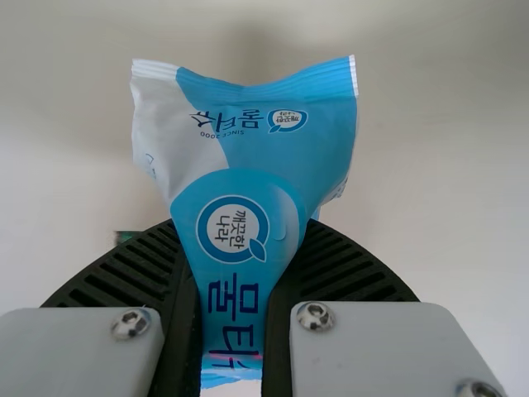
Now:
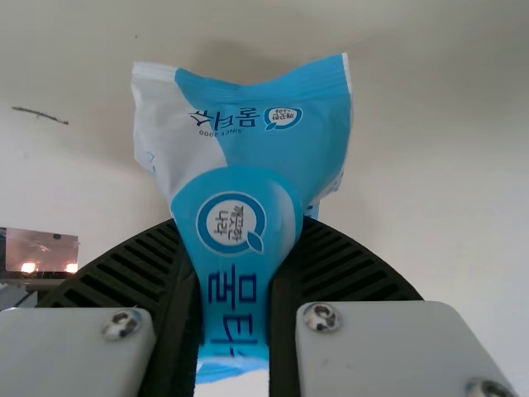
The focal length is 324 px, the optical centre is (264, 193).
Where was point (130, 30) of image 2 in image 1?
[275, 59]
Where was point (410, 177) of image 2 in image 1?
[519, 158]
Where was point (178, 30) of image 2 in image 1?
[313, 54]
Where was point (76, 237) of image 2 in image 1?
hidden
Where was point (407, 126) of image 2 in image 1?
[511, 112]
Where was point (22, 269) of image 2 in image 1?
hidden
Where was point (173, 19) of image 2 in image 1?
[308, 46]
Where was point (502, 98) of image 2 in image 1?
out of view
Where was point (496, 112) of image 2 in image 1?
out of view
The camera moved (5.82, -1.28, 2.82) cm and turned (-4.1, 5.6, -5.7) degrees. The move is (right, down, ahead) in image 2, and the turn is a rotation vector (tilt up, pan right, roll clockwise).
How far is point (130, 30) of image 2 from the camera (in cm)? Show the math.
In image 1: (275, 59)
Lens distortion: small
Corrected for the turn = (275, 59) rotated by (4.1, -5.6, 5.7) degrees = (258, 31)
Parallax in x = 258 - 130 = 128 px
Pixels from centre = 258 - 264 = -6 px
Depth = (focal length · move right - pixels from centre · move ahead) / parallax = (324 · 5.82 - (-6) · 2.82) / 128 = (1885.68 - (-16.92)) / 128 = 1902.6 / 128 = 14.9 cm
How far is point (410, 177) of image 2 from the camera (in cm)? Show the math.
In image 1: (519, 158)
Lens distortion: small
Corrected for the turn = (519, 158) rotated by (4.1, -5.6, 5.7) degrees = (476, 160)
Parallax in x = 476 - 410 = 66 px
Pixels from centre = 476 - 264 = 212 px
Depth = (focal length · move right - pixels from centre · move ahead) / parallax = (324 · 5.82 - 212 · 2.82) / 66 = (1885.68 - 597.84) / 66 = 1287.84 / 66 = 19.5 cm
